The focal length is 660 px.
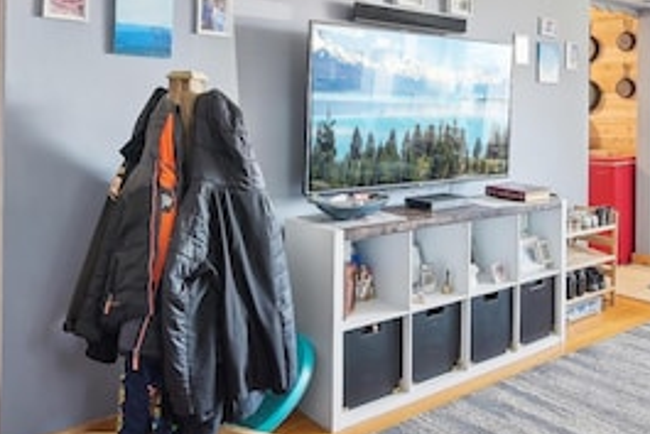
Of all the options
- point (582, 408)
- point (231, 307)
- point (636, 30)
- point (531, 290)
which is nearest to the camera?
point (231, 307)

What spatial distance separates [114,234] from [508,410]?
1.63 metres

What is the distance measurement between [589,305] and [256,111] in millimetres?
2310

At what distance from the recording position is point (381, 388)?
2.86m

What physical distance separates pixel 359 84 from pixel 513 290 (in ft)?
4.15

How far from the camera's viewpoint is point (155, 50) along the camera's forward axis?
2565mm

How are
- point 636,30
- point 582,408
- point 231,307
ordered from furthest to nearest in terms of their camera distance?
point 636,30 > point 582,408 > point 231,307

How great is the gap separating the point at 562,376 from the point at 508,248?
627 mm

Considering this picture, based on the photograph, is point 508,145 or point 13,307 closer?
point 13,307

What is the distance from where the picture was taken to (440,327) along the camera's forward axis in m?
3.00

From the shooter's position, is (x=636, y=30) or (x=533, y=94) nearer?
(x=533, y=94)

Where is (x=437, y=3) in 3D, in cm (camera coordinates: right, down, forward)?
(59, -112, 329)

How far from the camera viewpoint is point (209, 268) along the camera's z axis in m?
2.17

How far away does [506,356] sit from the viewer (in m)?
3.23

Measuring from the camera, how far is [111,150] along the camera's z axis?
101 inches

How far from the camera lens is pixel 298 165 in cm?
295

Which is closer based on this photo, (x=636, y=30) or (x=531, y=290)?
(x=531, y=290)

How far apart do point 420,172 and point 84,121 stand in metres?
1.45

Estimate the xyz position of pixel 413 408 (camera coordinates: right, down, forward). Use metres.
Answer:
(0.39, 0.77, 2.85)

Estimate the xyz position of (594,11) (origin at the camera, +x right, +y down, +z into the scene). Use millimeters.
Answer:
(2180, -1657, 4858)

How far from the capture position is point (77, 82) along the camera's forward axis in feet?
8.13

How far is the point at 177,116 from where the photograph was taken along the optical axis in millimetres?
2244

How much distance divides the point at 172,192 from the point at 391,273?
1.10 metres
